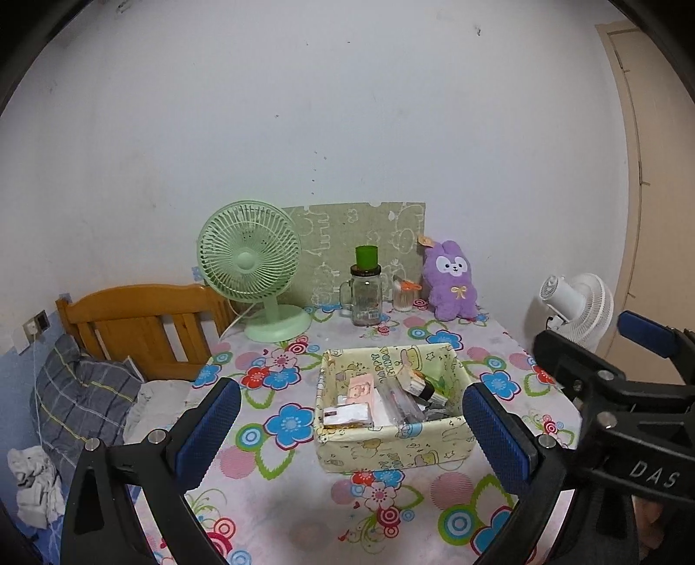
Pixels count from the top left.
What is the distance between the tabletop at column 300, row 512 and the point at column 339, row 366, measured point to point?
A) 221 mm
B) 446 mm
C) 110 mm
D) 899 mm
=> A)
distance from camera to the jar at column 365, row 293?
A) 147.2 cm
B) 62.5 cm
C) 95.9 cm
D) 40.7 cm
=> B)
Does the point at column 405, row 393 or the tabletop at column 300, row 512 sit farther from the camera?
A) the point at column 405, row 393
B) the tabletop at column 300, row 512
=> A)
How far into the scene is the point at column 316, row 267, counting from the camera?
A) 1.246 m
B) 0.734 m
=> B)
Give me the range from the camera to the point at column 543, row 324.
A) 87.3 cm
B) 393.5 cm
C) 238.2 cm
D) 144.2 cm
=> A)
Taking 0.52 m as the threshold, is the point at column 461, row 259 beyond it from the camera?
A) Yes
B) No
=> A)
